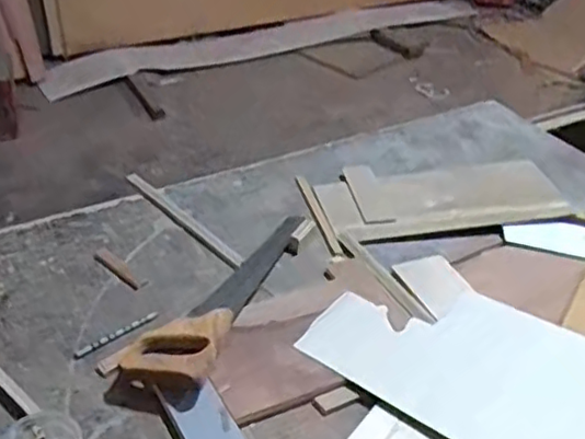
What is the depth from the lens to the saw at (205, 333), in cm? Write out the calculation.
Edges: (121, 380), (312, 226)
Actual size across the line of sight ≈ 32.6 cm
Size in the image = √((312 - 121)² + (380 - 226)²) = 245 px
Focal length ≈ 690 px
Distance from the camera = focal length · actual size / size in the image = 690 · 32.6 / 245 = 91.8 cm
